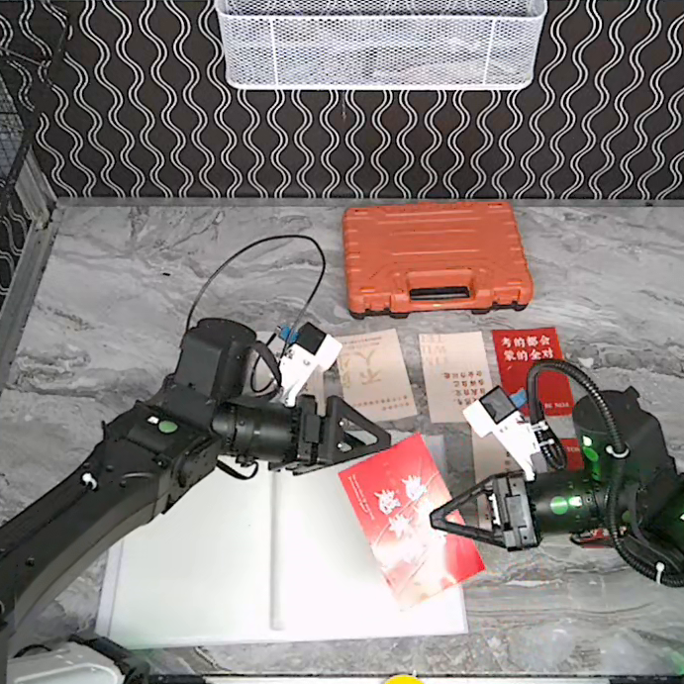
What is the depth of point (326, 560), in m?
0.85
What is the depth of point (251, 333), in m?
0.70
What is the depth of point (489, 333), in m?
1.08
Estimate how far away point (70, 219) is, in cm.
121.4
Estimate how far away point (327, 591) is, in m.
0.84
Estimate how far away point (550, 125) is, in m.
1.16
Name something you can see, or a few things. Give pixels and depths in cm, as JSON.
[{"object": "orange plastic tool case", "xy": [416, 260], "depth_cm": 110.4}]
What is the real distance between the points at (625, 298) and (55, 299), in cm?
85.8
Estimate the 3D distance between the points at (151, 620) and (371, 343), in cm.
44.6
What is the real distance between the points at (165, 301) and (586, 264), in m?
0.65
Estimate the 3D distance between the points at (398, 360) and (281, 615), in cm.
36.8
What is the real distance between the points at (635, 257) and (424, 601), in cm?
69.1
